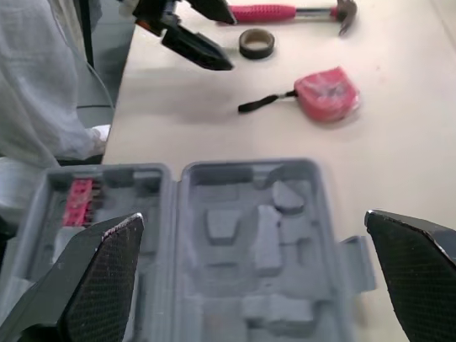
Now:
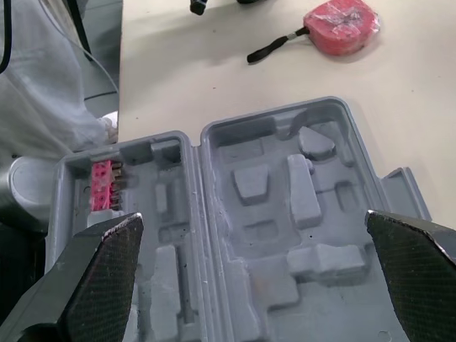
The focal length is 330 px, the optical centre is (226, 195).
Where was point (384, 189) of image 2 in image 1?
[340, 251]
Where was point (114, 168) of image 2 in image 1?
[93, 188]
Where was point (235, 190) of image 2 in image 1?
[205, 229]
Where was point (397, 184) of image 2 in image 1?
[352, 249]
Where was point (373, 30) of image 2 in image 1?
[354, 106]
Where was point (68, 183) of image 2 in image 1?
[46, 194]
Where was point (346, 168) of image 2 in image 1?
[310, 226]
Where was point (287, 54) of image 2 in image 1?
[275, 111]
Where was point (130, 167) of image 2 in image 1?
[110, 189]
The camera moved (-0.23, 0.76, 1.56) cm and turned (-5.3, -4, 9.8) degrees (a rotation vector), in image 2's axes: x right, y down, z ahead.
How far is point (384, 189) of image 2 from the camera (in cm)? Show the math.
In image 1: (340, 251)
Lens distortion: small
With the camera's turn undone = (340, 251) rotated by (5.3, 4, -9.8) degrees = (371, 199)
Disparity in x = 371 - 384 = -13 px
Pixels from centre = 371 - 226 = 145 px
Depth = (focal length * move right - pixels from centre * move ahead) / disparity = (330 * (-0.23) - 145 * 1.56) / (-13) = (-75.9 - 226.2) / (-13) = -302.1 / (-13) = 23.2 cm
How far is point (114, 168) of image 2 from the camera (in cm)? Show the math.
In image 1: (93, 188)
Lens distortion: small
With the camera's turn undone = (93, 188) rotated by (5.3, 4, -9.8) degrees = (117, 178)
Disparity in y = 178 - 168 = 10 px
Pixels from centre = 178 - 195 = -17 px
Depth = (focal length * move down - pixels from centre * move ahead) / disparity = (330 * 0.76 - (-17) * 1.56) / 10 = (250.8 - (-26.52)) / 10 = 277.32 / 10 = 27.7 cm
